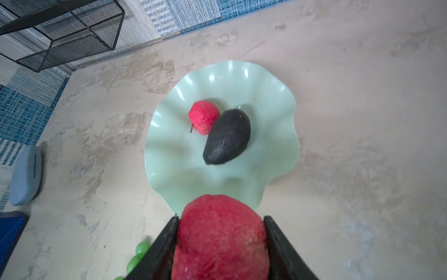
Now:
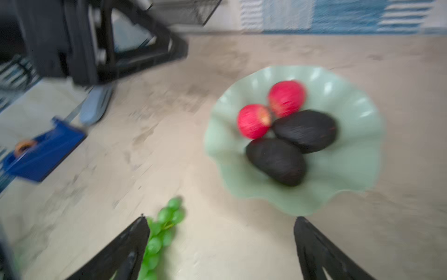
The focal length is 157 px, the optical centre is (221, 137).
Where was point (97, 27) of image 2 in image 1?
moved
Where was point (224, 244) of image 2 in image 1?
hidden
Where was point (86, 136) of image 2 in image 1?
[28, 217]
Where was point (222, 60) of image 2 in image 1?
[149, 76]
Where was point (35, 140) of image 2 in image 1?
out of view
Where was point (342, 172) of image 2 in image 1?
[275, 152]
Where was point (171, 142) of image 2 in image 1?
[122, 184]
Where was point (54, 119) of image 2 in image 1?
out of view
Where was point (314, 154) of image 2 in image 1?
[254, 140]
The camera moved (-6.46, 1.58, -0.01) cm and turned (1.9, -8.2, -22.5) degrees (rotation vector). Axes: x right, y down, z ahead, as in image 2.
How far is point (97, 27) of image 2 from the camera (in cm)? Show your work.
Same point in image 1: it moved, so can't triangulate
Depth by eye ≈ 10.4 cm
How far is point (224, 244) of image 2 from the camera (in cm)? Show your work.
Same point in image 1: hidden, so can't triangulate
Depth by eye ≈ 22.5 cm
